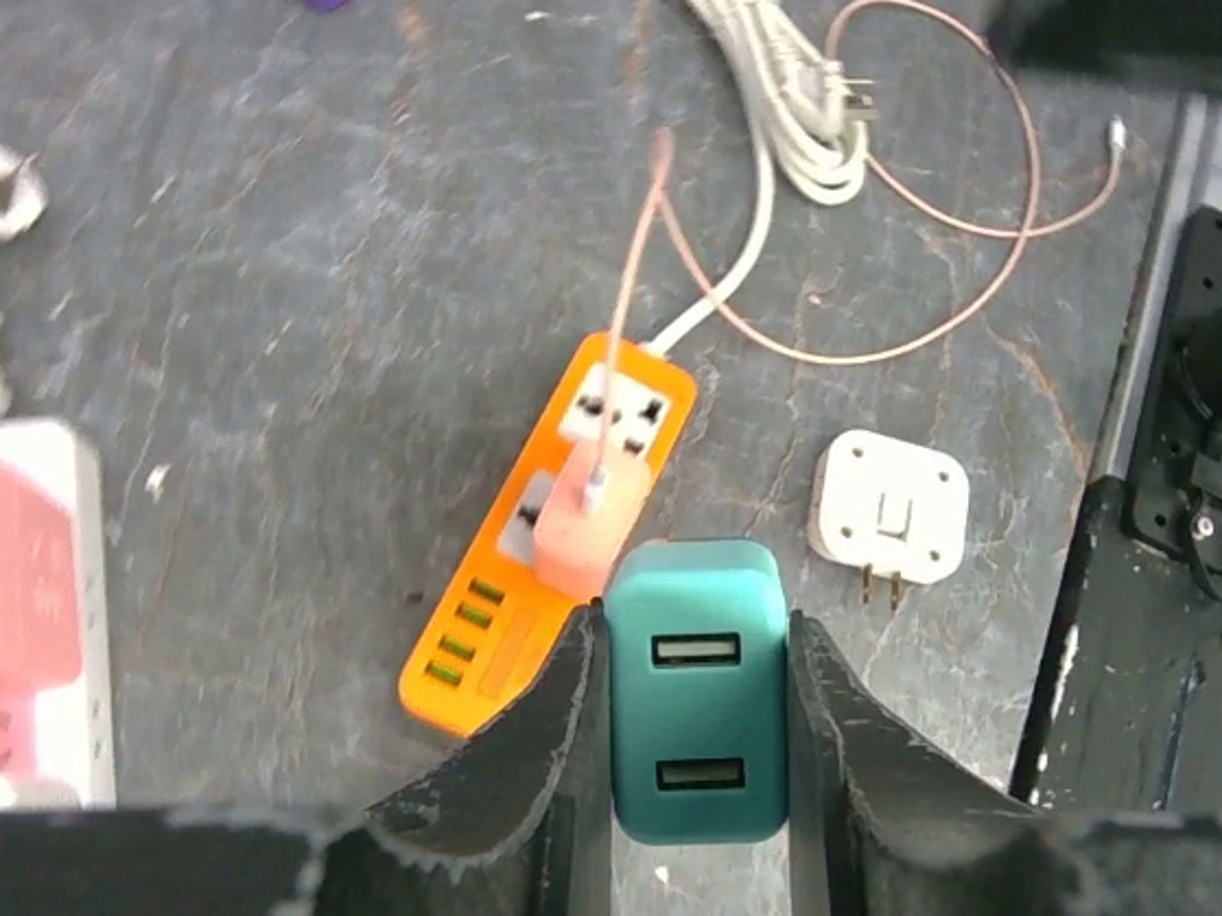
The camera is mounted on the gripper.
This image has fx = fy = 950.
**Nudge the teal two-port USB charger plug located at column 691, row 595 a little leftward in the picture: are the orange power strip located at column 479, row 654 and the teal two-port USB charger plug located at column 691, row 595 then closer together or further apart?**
closer together

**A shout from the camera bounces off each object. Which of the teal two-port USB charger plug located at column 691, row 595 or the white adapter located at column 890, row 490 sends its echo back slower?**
the white adapter

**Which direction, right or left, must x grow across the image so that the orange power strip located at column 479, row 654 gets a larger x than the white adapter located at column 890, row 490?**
left

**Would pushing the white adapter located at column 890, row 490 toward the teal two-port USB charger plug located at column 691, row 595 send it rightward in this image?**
no

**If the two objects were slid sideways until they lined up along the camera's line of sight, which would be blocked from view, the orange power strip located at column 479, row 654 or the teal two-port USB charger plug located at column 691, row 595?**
the orange power strip

